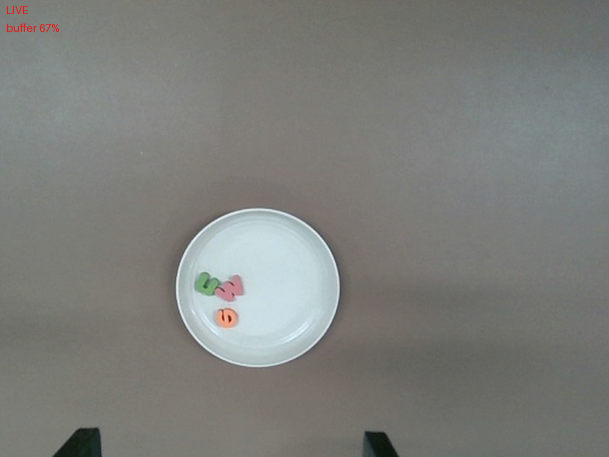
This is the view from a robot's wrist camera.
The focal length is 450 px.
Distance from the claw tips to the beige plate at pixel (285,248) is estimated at 40.0 centimeters.
